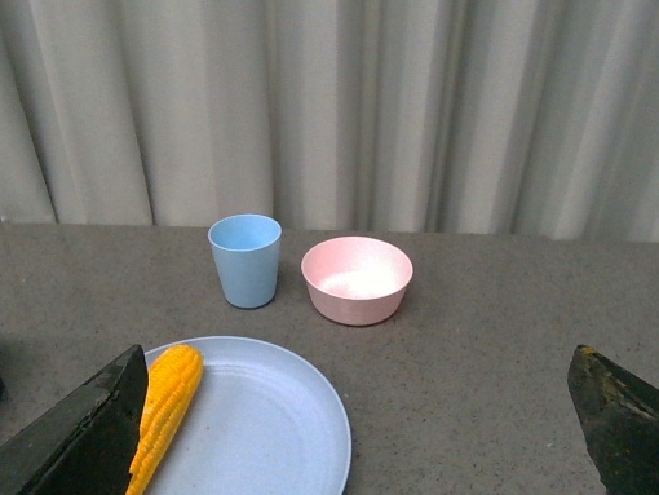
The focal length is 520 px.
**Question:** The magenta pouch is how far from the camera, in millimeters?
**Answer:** no magenta pouch visible

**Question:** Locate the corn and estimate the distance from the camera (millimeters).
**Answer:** column 159, row 423, 380 millimetres

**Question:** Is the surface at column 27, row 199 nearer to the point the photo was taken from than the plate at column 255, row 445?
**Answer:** no

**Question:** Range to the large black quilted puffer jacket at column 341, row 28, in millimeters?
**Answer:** not in the image

